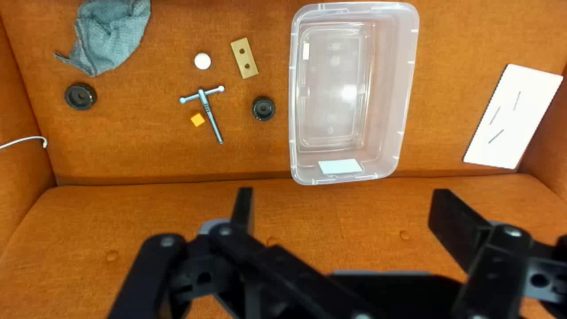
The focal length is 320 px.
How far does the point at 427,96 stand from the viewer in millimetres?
907

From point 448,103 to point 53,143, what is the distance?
109.6cm

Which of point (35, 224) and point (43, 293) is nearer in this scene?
point (43, 293)

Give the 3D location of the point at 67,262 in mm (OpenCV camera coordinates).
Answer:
(-476, 221, 712)

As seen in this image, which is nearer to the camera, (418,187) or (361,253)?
(361,253)

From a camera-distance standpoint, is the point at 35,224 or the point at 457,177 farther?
the point at 457,177

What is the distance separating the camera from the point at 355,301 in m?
0.074

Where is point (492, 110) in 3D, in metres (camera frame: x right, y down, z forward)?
(0.603, -0.150, 0.947)

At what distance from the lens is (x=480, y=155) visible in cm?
100.9

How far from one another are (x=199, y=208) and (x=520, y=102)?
0.958 m

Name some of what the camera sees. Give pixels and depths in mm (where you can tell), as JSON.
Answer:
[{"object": "clear bin", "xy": [355, 170]}, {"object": "cloth", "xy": [113, 37], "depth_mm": 761}]

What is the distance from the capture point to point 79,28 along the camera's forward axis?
2.414 ft

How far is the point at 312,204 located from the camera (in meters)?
0.877

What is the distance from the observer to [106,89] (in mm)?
832

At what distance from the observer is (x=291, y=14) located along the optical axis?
0.806 metres

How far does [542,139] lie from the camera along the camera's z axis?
38.73 inches

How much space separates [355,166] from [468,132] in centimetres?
38.4

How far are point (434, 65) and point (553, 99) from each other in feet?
1.288
